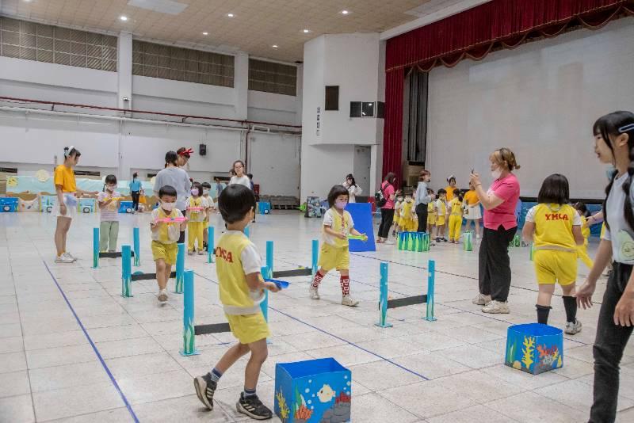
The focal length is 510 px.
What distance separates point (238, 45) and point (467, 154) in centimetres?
1196

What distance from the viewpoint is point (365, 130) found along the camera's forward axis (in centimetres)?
2108

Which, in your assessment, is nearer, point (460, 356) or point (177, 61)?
point (460, 356)

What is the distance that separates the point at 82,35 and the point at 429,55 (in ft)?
47.9

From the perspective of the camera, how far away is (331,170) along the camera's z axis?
2247 cm

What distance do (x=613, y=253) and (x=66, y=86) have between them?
919 inches

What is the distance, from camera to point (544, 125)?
15984 millimetres

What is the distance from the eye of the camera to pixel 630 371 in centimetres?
384

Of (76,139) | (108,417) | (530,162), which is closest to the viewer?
(108,417)

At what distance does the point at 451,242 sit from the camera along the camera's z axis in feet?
43.0

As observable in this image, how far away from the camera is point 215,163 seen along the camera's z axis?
82.8ft

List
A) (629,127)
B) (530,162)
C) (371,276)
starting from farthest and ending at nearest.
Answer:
(530,162) → (371,276) → (629,127)

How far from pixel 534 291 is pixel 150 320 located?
5.01 m

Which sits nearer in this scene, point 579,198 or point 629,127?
point 629,127

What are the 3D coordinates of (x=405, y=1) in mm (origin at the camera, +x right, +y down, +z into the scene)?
(2946, -7014, 17125)

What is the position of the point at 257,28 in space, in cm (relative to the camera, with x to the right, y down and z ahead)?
(-245, -750, 2100)

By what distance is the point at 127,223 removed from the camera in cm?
1565

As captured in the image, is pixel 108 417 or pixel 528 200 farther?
pixel 528 200

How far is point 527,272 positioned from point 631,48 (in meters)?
8.76

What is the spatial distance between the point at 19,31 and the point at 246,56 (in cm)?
970

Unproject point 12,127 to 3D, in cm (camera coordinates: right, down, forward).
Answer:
(-1230, -337, 2073)

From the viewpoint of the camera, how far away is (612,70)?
14148 mm

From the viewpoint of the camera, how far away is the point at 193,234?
931 centimetres
